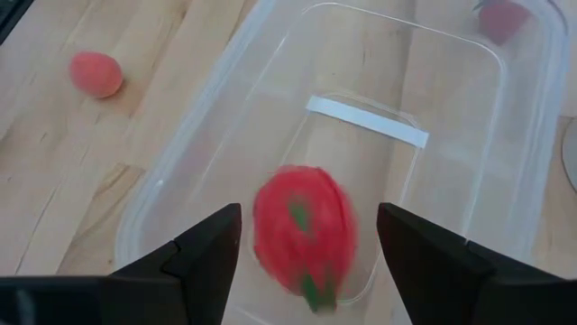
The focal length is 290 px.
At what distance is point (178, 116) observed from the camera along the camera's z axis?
21.0 centimetres

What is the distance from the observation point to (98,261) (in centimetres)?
17.8

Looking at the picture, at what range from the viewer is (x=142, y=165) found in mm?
199

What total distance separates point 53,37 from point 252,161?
0.211 meters

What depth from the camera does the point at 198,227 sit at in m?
0.082

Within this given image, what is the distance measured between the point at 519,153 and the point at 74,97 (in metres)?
0.317

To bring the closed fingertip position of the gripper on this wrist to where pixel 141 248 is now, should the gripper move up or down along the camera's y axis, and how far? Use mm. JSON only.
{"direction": "down", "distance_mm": 33}

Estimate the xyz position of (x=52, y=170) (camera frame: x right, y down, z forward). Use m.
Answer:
(-0.164, 0.004, 0.202)

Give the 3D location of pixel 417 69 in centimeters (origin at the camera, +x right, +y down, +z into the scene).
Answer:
(9.4, -6.9, 21.0)

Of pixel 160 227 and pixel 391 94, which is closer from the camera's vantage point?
pixel 160 227

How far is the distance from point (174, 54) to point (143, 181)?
0.105 meters

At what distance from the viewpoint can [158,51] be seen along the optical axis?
0.233 meters

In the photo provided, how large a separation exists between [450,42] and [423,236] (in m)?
0.196

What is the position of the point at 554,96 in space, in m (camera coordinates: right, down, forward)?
(0.180, -0.047, 0.196)

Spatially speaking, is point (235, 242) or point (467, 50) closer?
point (235, 242)

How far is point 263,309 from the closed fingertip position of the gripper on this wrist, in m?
0.086

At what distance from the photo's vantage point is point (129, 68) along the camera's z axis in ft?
0.750

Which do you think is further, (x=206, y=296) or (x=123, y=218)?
(x=123, y=218)

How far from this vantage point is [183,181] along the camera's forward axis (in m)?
0.193

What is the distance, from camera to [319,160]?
19.1 centimetres

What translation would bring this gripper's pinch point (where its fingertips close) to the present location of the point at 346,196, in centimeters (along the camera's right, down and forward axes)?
(2.6, 0.1, 7.3)

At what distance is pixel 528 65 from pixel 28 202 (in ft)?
1.177

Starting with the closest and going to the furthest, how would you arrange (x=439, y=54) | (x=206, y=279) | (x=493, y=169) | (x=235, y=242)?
(x=206, y=279), (x=235, y=242), (x=493, y=169), (x=439, y=54)

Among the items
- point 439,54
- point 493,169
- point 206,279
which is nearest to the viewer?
point 206,279

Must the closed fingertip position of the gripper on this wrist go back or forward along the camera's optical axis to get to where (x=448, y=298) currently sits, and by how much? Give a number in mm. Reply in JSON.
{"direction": "back", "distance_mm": 40}

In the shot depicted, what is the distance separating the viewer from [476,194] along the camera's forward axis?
0.582 ft

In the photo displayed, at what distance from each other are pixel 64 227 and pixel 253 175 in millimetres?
127
